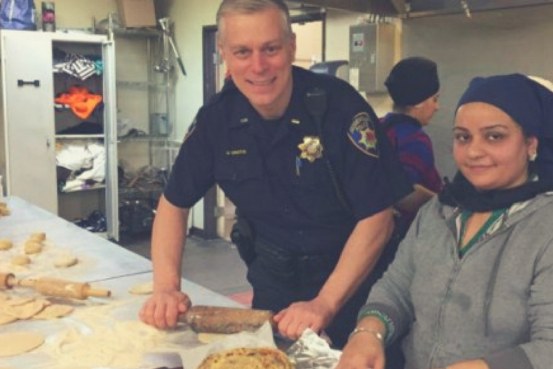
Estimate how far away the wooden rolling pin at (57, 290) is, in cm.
188.5
